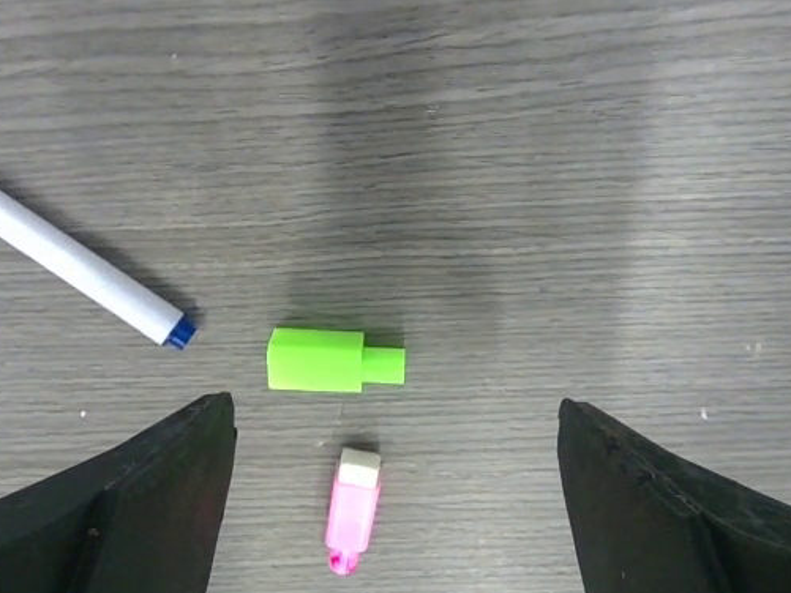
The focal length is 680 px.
The actual distance between the neon green pen cap @ x=319, y=358 and the pink cap @ x=357, y=488 is close to 4.1 centimeters.
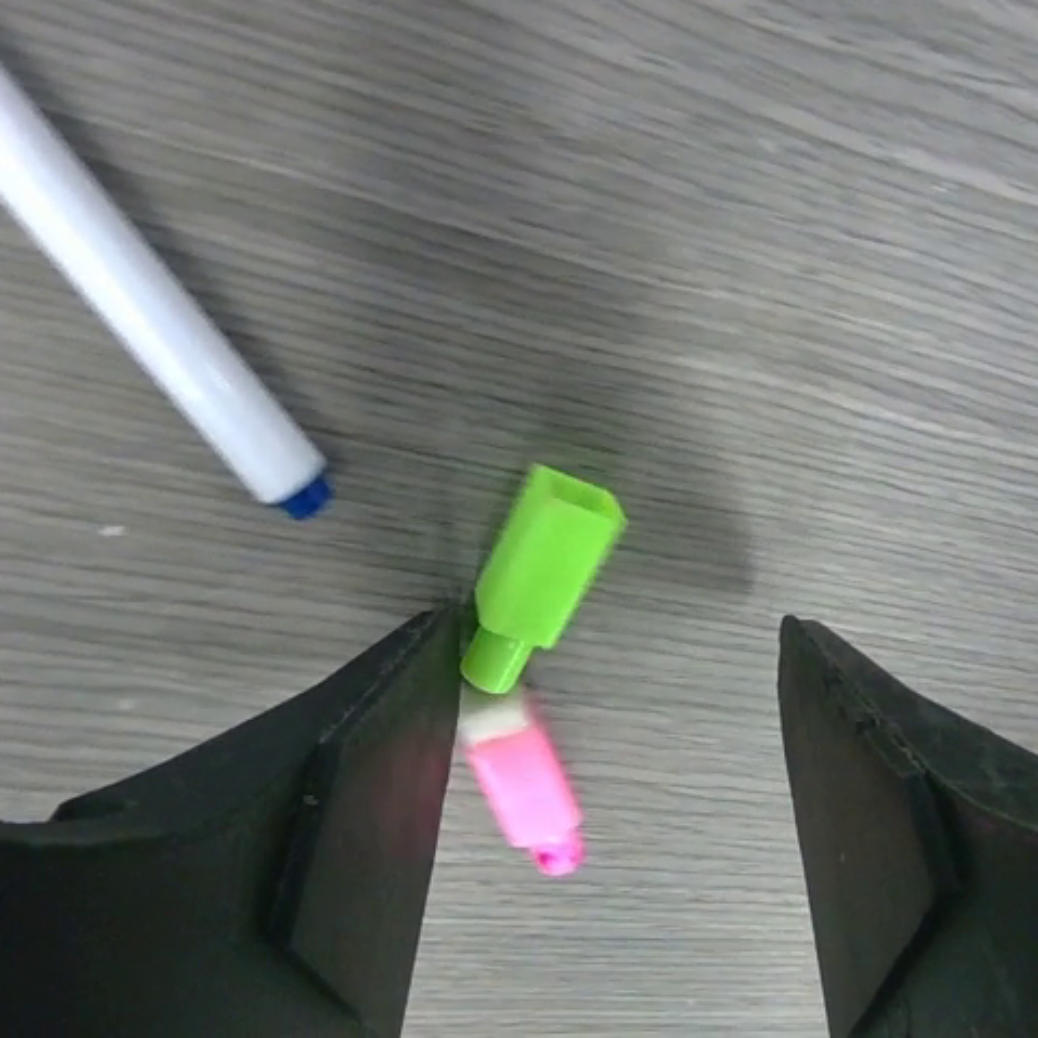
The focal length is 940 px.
The actual distance between the neon green pen cap @ x=564, y=527 and the pink cap @ x=519, y=772 is close to 4.4 centimeters.
